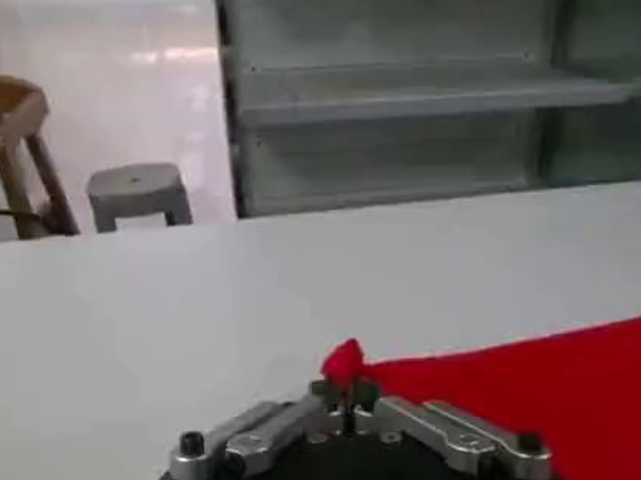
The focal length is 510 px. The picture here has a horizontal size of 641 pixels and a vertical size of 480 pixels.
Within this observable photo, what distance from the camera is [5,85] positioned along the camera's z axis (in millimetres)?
1298

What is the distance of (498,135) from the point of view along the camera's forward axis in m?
1.527

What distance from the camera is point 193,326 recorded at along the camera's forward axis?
11.29 inches

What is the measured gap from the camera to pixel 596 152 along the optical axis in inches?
55.90

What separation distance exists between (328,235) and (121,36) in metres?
1.366

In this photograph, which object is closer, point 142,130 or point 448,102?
point 448,102

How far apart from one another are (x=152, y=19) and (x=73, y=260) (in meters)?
1.318

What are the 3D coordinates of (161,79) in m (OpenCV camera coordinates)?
(-0.478, -0.480, 1.537)

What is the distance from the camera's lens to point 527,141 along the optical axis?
155.3 cm

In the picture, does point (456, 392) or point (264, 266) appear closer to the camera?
point (456, 392)

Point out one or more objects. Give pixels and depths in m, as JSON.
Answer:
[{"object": "table", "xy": [50, 374], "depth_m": 0.251}, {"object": "shirt", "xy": [623, 405], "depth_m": 0.224}]

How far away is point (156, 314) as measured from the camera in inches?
11.75

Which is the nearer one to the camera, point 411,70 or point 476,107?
point 476,107

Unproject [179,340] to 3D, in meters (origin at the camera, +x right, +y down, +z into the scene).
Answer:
(-0.077, 0.055, 0.275)

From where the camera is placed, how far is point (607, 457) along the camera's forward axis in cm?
19.9

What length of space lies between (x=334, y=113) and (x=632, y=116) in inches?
29.45

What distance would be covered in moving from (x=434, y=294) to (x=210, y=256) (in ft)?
0.515

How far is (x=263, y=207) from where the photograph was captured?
1.513 metres
